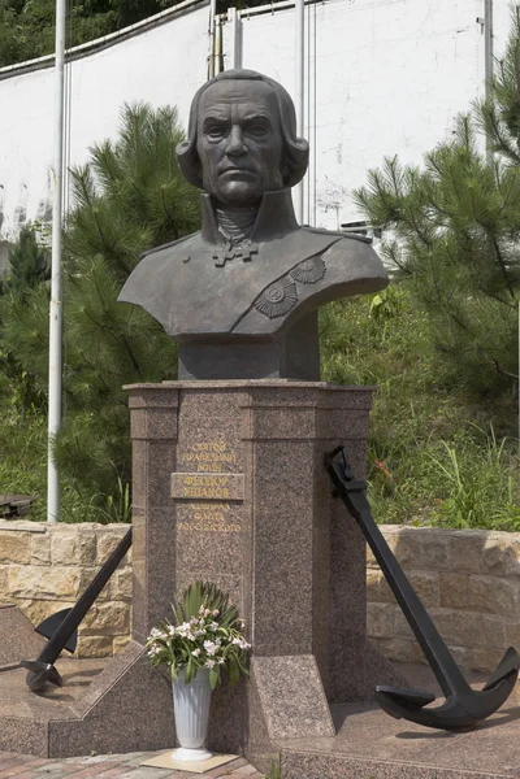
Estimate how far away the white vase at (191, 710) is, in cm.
487.9
